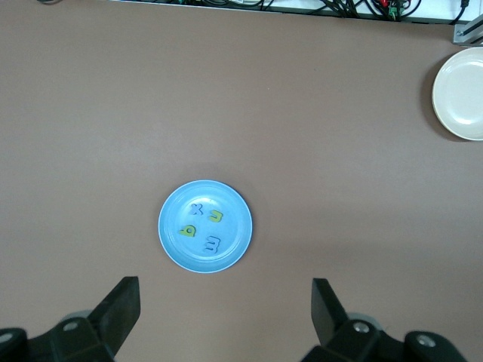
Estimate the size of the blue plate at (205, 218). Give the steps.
Actual size ~ 19.8 cm
Edge pixels: (158, 226), (251, 226)
Size in pixels = 251 - 158 = 93 px
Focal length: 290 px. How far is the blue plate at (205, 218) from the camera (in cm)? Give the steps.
Distance = focal length * actual size / size in pixels = 290 * 19.8 / 93 = 61.7 cm
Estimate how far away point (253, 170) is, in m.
0.65
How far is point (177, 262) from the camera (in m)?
0.62
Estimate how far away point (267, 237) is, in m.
0.65
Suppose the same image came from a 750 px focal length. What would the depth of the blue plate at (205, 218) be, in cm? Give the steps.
Distance = focal length * actual size / size in pixels = 750 * 19.8 / 93 = 159.7 cm
